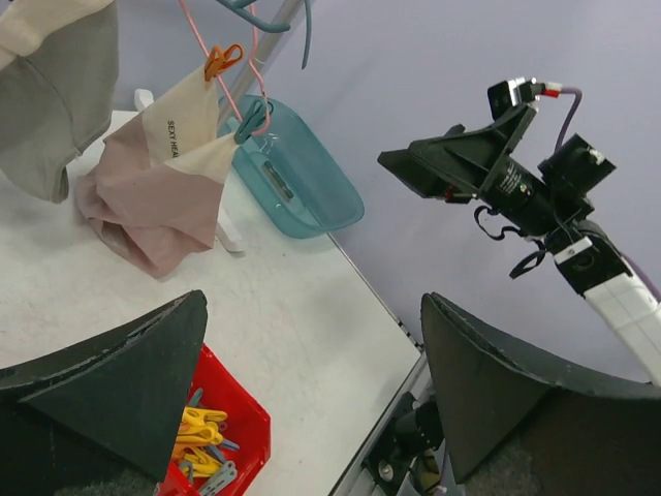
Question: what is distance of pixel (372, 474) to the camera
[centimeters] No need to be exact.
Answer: 60 cm

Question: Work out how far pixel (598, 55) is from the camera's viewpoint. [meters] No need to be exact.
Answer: 0.68 m

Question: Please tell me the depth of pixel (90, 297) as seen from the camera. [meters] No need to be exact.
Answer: 0.48 m

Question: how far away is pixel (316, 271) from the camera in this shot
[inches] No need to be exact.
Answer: 32 in

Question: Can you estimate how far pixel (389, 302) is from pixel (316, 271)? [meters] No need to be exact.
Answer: 0.25 m

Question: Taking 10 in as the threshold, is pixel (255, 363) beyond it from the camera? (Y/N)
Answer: Y

